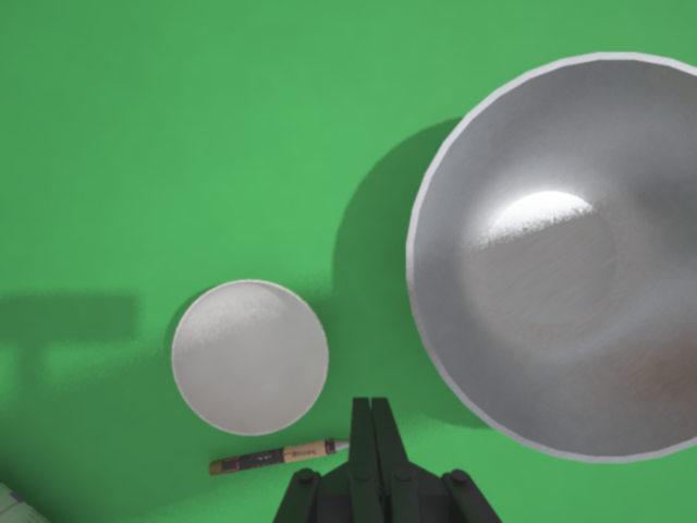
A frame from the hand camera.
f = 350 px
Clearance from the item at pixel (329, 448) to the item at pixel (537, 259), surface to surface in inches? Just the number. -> 2.9
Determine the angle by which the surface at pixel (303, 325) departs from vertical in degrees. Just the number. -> 56
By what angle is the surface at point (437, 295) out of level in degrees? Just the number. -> 51
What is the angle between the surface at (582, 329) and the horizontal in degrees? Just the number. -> 9
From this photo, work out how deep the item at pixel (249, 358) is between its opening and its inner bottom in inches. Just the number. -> 0.9
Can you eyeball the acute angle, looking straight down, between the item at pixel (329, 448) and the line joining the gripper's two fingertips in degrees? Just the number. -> 11
